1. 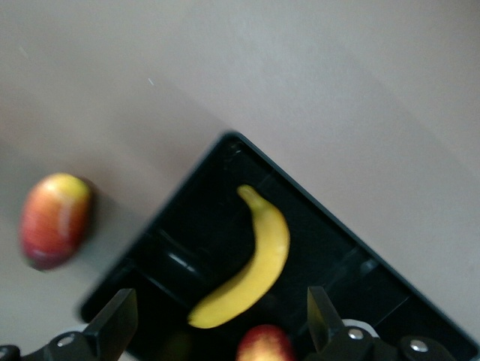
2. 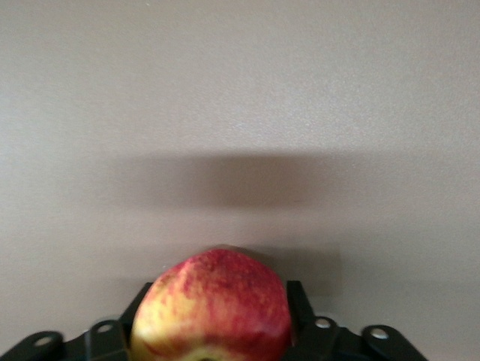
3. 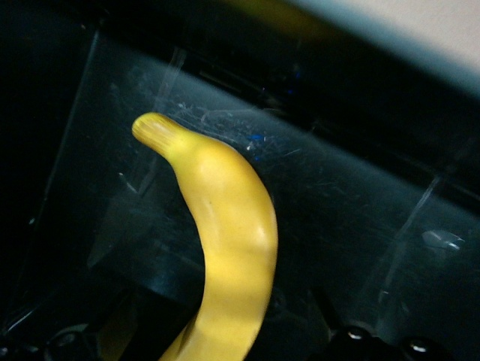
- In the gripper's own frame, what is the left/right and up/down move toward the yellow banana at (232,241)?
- 0.6 centimeters to the right and 3.8 centimeters up
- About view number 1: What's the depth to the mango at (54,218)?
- 31.9 centimeters
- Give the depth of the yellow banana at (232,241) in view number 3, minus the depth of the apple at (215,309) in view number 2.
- 2.3 centimeters
